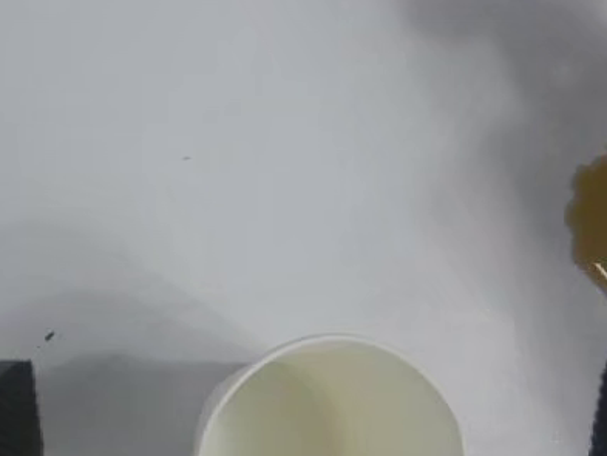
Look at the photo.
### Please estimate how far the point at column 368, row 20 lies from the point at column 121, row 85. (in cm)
9.0 cm.

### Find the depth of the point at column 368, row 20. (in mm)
284 mm.

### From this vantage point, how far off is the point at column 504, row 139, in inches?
11.4 in.

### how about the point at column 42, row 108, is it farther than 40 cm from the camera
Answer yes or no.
No.

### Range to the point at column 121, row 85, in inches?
10.2 in.

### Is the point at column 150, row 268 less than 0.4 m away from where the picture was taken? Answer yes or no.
Yes.

